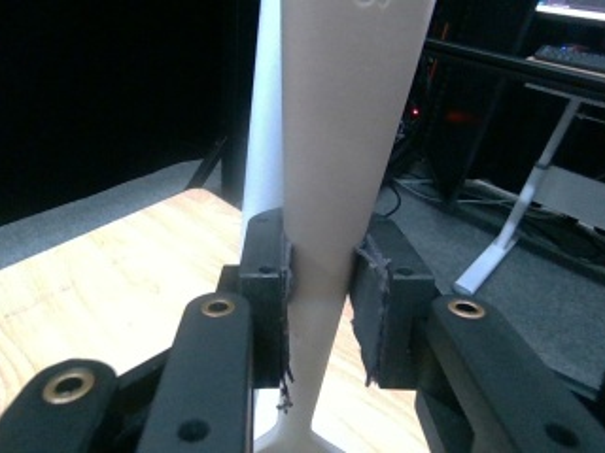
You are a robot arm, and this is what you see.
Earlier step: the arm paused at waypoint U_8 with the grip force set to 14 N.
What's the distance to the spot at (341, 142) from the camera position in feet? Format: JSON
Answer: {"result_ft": 0.2}
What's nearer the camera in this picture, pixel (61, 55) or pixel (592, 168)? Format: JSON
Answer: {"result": "pixel (61, 55)"}
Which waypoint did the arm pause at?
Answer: Waypoint U_8.
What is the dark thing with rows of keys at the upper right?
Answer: A keyboard.
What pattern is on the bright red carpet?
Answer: The carpet isn't bright red; it is grey.
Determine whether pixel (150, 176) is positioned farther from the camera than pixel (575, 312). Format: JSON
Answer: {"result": true}
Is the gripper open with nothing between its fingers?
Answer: No, it's holding something.
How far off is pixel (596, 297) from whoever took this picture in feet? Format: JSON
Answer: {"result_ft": 4.9}
